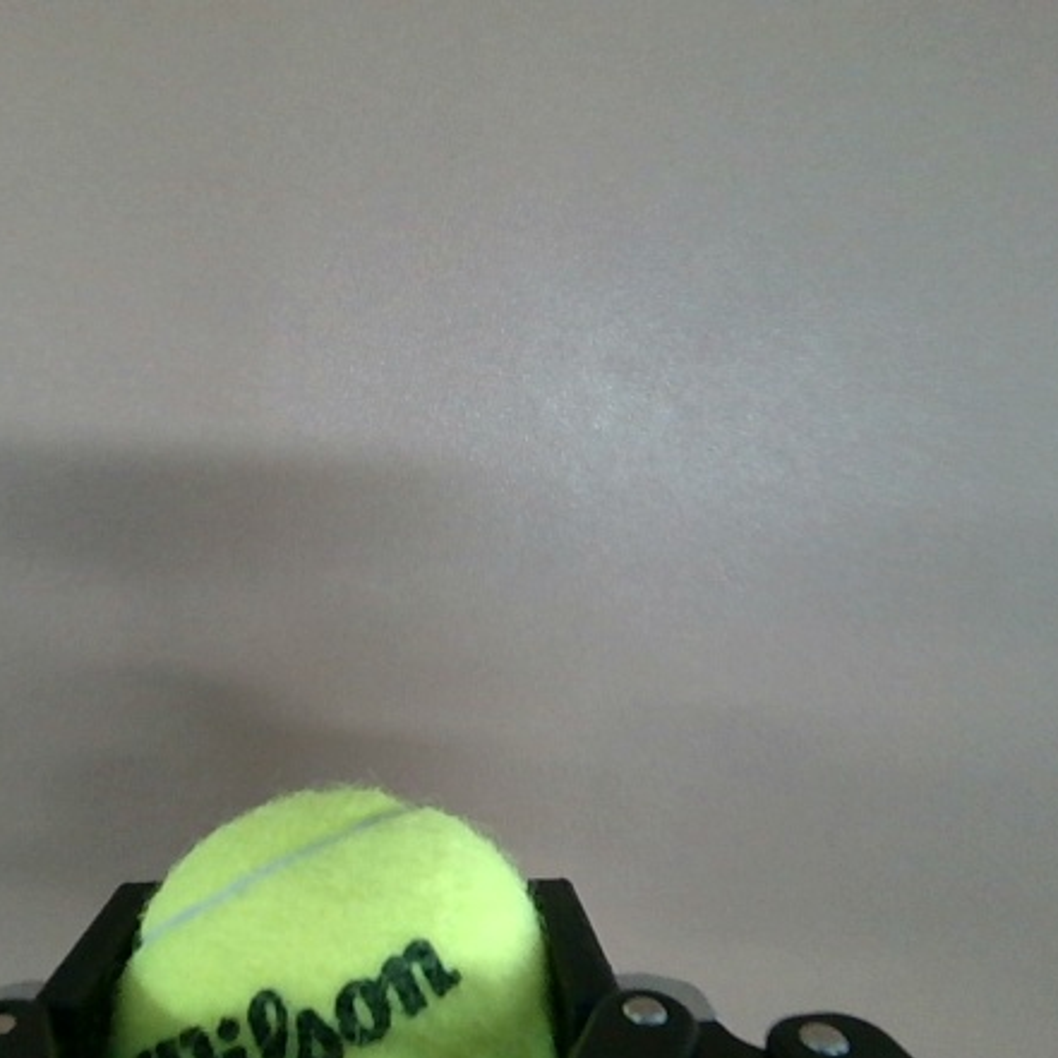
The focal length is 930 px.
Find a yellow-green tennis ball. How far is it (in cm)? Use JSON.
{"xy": [334, 984], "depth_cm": 11.1}
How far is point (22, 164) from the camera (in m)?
0.24
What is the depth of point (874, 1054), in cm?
10.0
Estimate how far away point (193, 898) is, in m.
0.12
